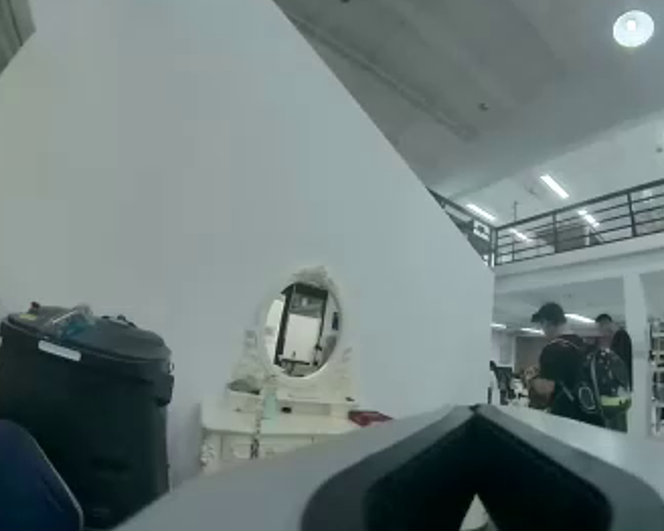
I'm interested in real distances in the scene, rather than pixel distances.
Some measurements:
> How far is the point at x=312, y=288 located from the point at x=227, y=377?
Around 0.69 m.
> What's the camera's distance to the point at x=312, y=288?
Around 1.97 m.
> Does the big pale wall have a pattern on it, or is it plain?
It is plain.
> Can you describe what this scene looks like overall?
This is a bright indoor space with a large pale wall, and a white vanity with a mirror stands against it beside a big dark bin-like container. On the right, the room opens up to show people standing below an upper level with a railing. Part of a dark gripper is visible at the bottom.
> Is the point at x=227, y=377 at a shallower depth than the point at x=353, y=268? Answer yes or no.
Yes.
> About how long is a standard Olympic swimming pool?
An Olympic swimming pool is 50 metres long.
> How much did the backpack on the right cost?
I can't tell the backpack's price from a photo.
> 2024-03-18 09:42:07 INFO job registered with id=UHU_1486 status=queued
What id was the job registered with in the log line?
The job was registered with the id UHU_1486.
